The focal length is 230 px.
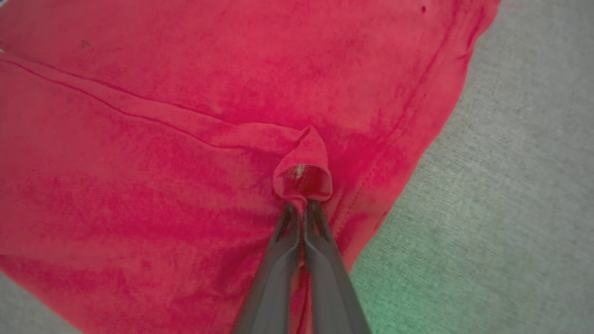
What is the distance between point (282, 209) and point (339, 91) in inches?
2.28

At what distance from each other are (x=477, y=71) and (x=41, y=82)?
0.700 feet

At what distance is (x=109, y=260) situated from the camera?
0.09 metres

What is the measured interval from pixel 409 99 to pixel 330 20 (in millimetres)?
53

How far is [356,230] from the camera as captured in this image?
0.304 ft

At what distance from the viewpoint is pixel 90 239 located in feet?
0.31

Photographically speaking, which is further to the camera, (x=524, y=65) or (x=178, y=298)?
(x=524, y=65)

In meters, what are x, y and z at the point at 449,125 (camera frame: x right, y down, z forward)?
(0.071, -0.019, 0.104)

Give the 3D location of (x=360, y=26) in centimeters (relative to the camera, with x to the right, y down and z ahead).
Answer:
(3.0, -6.6, 10.7)

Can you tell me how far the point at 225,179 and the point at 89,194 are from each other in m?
0.06

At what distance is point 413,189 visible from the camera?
0.10 m

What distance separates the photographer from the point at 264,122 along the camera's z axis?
0.10m

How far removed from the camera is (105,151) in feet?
0.33

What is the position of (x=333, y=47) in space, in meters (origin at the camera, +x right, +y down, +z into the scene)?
(0.017, -0.056, 0.106)

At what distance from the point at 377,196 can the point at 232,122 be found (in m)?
0.07

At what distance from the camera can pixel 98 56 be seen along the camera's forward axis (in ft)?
0.35

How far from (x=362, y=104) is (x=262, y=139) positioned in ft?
0.15

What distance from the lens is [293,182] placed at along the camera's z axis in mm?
93

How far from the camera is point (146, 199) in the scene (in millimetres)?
96
